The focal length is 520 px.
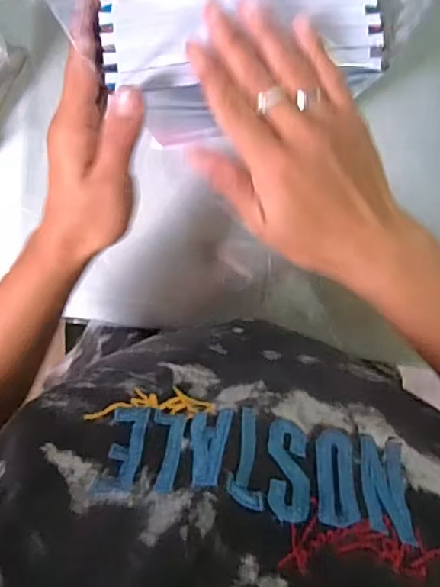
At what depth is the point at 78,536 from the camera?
209 millimetres

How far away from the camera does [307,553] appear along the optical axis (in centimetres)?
21.5

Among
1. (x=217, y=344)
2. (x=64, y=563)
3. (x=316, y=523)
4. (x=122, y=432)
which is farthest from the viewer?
(x=217, y=344)

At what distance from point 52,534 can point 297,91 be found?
0.717 ft

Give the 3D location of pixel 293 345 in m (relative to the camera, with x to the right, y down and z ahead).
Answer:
(0.046, 0.029, 0.344)

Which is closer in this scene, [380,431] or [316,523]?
[316,523]

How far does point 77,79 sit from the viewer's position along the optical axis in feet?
0.87

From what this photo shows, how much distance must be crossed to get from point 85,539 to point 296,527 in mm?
80

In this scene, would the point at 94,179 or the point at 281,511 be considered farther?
the point at 94,179

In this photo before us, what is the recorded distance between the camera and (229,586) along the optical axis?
201 millimetres

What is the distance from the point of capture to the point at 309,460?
0.25 meters

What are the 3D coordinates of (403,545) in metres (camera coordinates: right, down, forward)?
(0.067, 0.089, 0.218)

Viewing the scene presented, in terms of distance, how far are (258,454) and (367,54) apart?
20.7cm

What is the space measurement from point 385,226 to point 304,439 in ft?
0.36

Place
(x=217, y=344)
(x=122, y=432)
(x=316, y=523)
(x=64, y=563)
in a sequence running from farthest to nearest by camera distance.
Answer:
(x=217, y=344) > (x=122, y=432) > (x=316, y=523) > (x=64, y=563)

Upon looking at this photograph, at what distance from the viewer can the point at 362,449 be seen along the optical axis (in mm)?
257

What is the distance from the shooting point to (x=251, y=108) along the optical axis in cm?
24.9

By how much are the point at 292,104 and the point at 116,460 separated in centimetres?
18.4

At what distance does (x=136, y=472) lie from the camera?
23.1 cm

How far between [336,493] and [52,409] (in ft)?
0.44

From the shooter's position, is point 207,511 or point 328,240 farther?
point 328,240

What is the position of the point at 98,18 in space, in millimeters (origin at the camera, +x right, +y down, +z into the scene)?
(-68, -153, 262)

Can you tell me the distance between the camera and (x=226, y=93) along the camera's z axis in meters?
0.25
